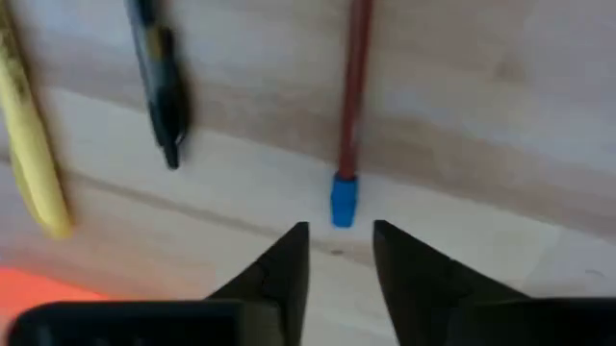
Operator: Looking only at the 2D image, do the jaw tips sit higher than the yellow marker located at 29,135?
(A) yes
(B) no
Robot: B
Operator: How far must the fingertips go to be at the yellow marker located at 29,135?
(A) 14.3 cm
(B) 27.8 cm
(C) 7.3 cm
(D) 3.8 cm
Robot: A
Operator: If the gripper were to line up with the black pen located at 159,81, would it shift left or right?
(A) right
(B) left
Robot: B
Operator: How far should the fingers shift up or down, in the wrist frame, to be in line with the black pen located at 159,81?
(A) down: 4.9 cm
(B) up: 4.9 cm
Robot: B
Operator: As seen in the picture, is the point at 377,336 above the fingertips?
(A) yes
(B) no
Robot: B
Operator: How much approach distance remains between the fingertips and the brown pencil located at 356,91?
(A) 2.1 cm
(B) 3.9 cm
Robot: A
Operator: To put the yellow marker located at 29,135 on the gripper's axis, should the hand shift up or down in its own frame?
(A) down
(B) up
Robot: B
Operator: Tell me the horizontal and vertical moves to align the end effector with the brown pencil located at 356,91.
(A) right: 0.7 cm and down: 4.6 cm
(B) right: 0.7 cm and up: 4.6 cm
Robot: B
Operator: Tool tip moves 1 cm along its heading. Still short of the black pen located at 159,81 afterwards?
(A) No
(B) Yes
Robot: B
